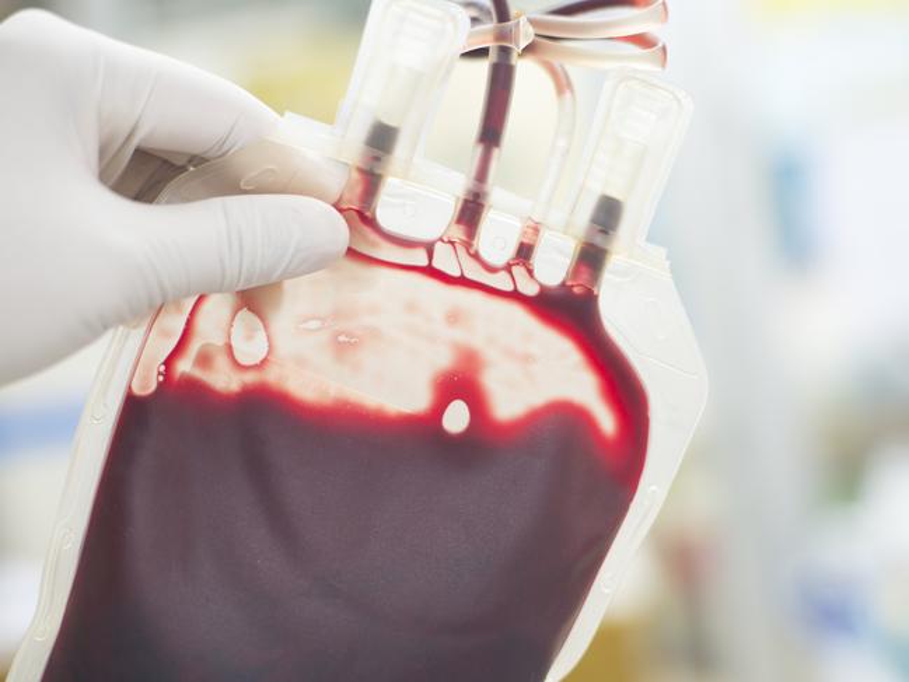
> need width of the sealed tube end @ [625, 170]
1.7 centimetres
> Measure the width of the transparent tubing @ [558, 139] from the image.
0.4 centimetres
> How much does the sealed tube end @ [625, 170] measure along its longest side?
4.6 centimetres
